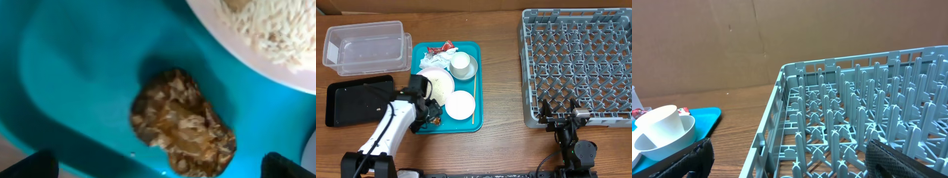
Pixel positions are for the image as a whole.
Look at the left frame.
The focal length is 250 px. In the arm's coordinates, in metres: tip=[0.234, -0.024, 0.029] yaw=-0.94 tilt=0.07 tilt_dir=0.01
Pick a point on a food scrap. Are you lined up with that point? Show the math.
Food scrap: pixel (183, 123)
Where the gripper would land: (157, 130)
Error right in the image ≈ 0.012 m
Error up in the image ≈ 0.003 m
Image right, in the arm's axes = (cos(yaw), sin(yaw)) = (cos(-0.94), sin(-0.94)) = (0.590, -0.808)
Image up, in the arm's axes = (-sin(yaw), cos(yaw)) = (0.808, 0.590)
Move = error right * image right + error up * image up = 0.012 * (0.590, -0.808) + 0.003 * (0.808, 0.590) = (0.010, -0.008) m
Goal = tip + move = (0.234, -0.024) + (0.010, -0.008) = (0.244, -0.032) m
Distance to move = sqrt(0.010^2 + (-0.008)^2) = 0.013 m
Lined up (within 0.02 m)? 0.013 < 0.02, so yes
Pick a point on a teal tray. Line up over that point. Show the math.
Teal tray: pixel (62, 51)
Where the gripper would land: (157, 130)
Error right in the image ≈ -0.044 m
Error up in the image ≈ 0.032 m
Image right, in the arm's axes = (cos(yaw), sin(yaw)) = (cos(-0.94), sin(-0.94)) = (0.590, -0.808)
Image up, in the arm's axes = (-sin(yaw), cos(yaw)) = (0.808, 0.590)
Move = error right * image right + error up * image up = -0.044 * (0.590, -0.808) + 0.032 * (0.808, 0.590) = (0.000, 0.054) m
Goal = tip + move = (0.234, -0.024) + (0.000, 0.054) = (0.234, 0.030) m
Distance to move = sqrt(0.000^2 + 0.054^2) = 0.054 m
Lined up before moving (within 0.02 m)? 0.054 >= 0.02, so no
